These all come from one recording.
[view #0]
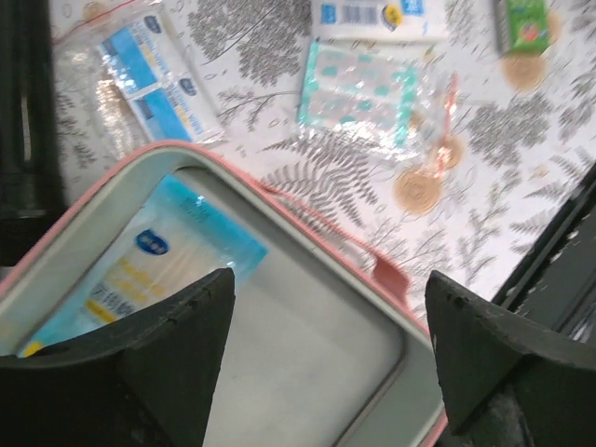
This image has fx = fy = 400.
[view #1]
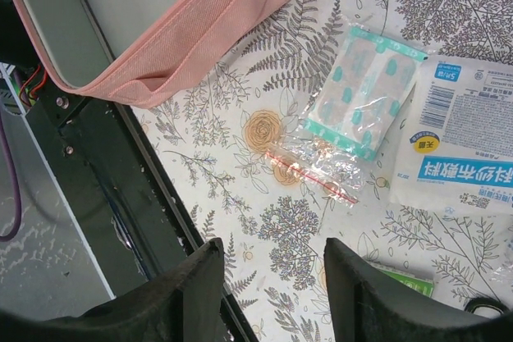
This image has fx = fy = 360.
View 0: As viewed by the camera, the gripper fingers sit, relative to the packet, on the left.
